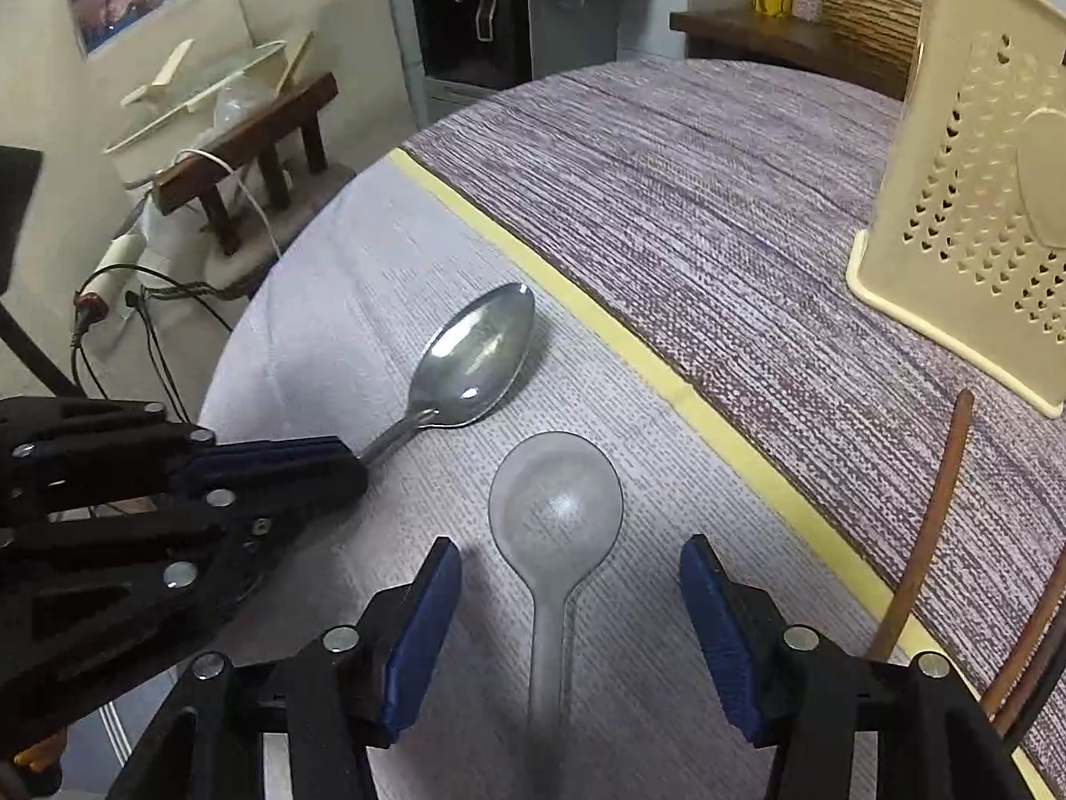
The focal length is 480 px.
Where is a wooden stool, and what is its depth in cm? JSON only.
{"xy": [255, 144], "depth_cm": 34.4}
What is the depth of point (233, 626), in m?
0.116
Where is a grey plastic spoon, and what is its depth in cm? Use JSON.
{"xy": [554, 512], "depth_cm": 12.8}
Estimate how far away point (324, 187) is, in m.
0.476
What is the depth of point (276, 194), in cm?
42.9
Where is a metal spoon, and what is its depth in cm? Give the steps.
Location: (474, 366)
Edge pixels: (433, 427), (521, 283)
Size in pixels = √((521 − 433)² + (427 − 283)²) = 169 px
True size ≈ 5.6 cm
Depth = focal length × true size ÷ size in pixels = 480 × 5.6 ÷ 169 = 15.9 cm
